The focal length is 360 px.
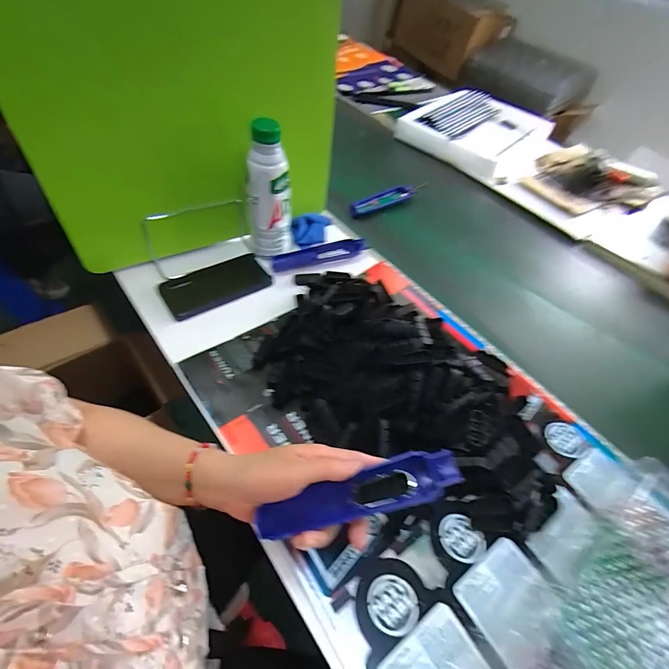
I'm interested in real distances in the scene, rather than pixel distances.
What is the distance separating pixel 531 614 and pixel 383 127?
110.4 centimetres

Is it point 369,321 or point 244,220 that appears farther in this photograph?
point 244,220

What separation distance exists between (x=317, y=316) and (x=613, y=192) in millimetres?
931

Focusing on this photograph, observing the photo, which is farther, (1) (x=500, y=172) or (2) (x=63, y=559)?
(1) (x=500, y=172)

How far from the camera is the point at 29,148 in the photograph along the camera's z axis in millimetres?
378

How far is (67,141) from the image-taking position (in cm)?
39.1

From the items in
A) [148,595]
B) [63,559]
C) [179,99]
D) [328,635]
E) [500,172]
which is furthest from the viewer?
[500,172]

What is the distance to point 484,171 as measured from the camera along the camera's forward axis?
898 mm

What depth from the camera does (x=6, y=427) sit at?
0.756 ft

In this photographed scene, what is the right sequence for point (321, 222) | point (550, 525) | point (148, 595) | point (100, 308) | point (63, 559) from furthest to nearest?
point (100, 308)
point (321, 222)
point (550, 525)
point (148, 595)
point (63, 559)

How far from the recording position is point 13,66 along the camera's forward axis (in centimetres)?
31.1

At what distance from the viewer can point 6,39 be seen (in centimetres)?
29.3

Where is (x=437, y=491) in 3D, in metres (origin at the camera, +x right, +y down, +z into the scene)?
(0.086, 0.131, 0.301)

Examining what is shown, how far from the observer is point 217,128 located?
1.472 ft

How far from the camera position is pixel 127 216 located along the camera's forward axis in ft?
1.64

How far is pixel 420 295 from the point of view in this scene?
0.58 metres

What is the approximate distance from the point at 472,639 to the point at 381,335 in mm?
302

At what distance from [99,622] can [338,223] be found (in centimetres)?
63.3

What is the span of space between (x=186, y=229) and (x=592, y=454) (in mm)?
658

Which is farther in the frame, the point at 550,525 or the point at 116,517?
the point at 550,525

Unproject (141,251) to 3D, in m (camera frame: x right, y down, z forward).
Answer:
(-0.293, -0.126, 0.547)

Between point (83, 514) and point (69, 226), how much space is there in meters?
0.39

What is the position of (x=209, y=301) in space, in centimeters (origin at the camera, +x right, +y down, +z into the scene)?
(-18.2, -4.7, 52.3)
